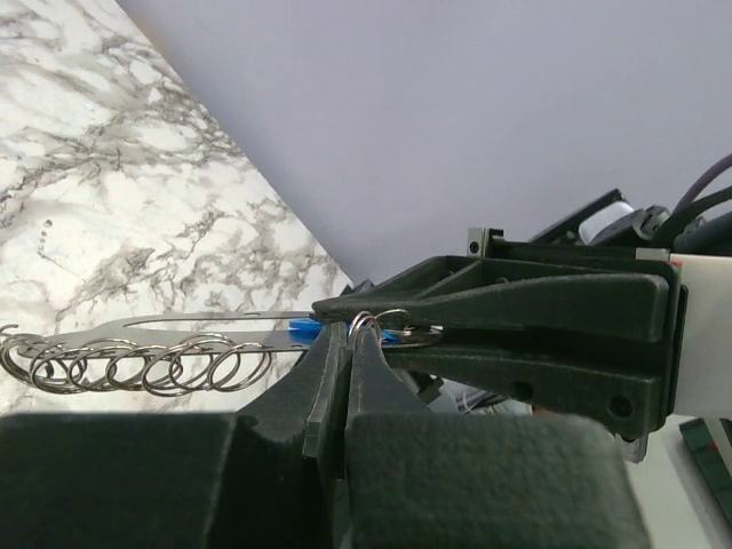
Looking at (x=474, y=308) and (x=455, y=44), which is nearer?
(x=474, y=308)

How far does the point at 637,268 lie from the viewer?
0.516 feet

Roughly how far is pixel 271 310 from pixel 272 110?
0.34 m

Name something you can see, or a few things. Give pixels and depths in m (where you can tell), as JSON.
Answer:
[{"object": "small wire ring", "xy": [366, 324]}, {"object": "keyring", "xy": [206, 334]}, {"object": "blue-headed key", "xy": [303, 332], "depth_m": 0.171}]

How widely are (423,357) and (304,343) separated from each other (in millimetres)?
44

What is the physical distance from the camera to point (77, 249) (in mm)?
413

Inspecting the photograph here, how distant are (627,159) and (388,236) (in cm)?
37.3

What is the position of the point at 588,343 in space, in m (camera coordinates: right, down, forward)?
(0.082, 0.024, 0.168)

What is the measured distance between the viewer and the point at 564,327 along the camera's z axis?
15.8 cm

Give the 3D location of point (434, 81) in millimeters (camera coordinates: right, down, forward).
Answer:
(93, -288, 648)

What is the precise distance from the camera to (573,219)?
516 mm

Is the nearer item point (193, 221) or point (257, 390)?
point (257, 390)

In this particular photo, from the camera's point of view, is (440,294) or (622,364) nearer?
(622,364)

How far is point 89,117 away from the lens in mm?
510

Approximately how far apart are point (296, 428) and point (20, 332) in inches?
14.86

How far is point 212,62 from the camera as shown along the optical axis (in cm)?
70.7

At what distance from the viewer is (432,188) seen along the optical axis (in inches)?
28.09

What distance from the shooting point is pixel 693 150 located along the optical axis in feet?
2.00
